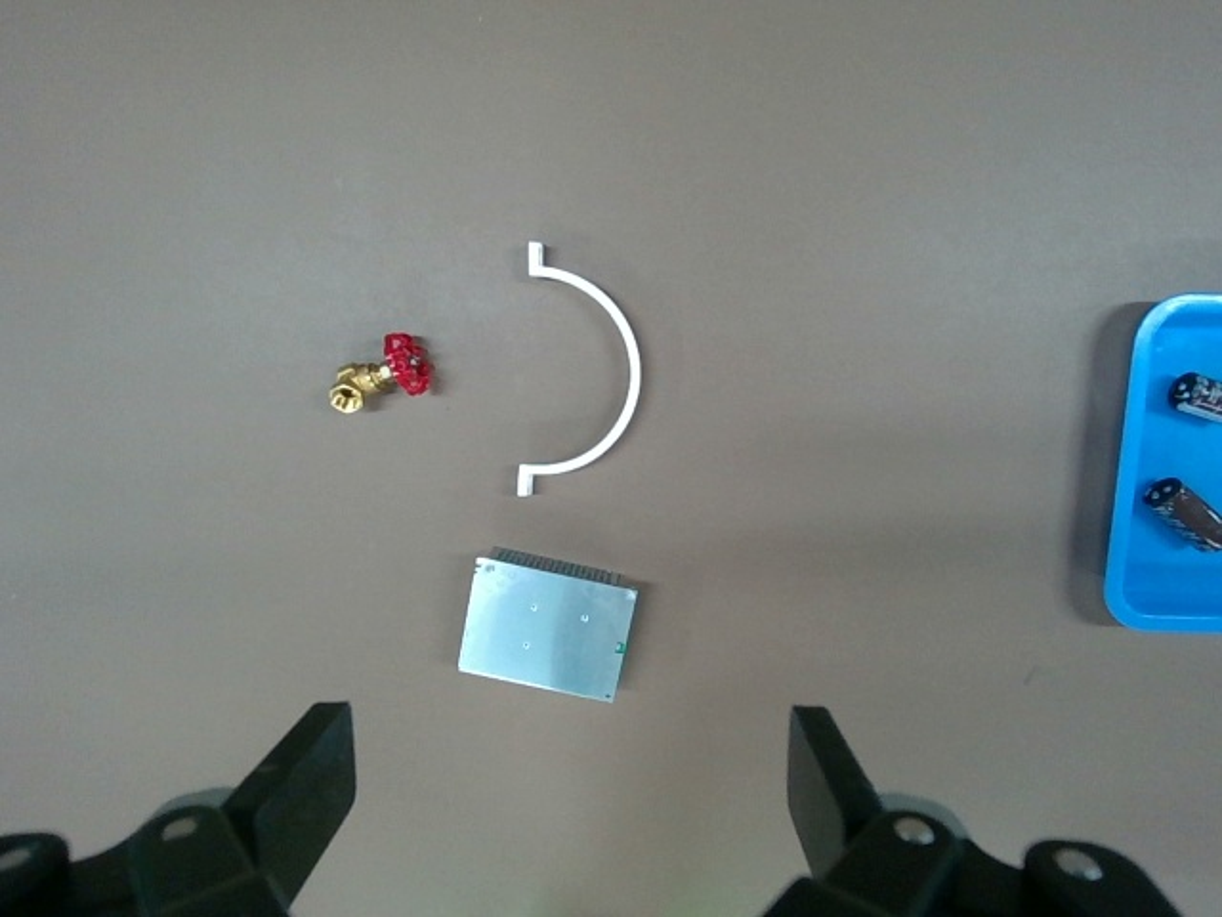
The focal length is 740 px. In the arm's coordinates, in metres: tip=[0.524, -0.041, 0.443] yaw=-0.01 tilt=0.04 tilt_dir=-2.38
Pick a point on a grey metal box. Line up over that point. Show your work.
Grey metal box: at (548, 621)
Spot straight below the gripper: (621, 478)
Error right in the image: about -0.060 m
Error up in the image: about -0.111 m
Image right, in the arm's axes = (cos(yaw), sin(yaw)) = (cos(-0.01), sin(-0.01)) = (1.000, -0.010)
Image up, in the arm's axes = (-sin(yaw), cos(yaw)) = (0.010, 1.000)
Move = error right * image right + error up * image up = -0.060 * (1.000, -0.010) + (-0.111) * (0.010, 1.000) = (-0.061, -0.110) m
New position = tip + move = (0.524, -0.041) + (-0.061, -0.110) = (0.463, -0.151) m
Distance to move = sqrt((-0.061)^2 + (-0.110)^2) = 0.126 m
Lined up before the move (within 0.02 m)? 0.126 >= 0.02, so no
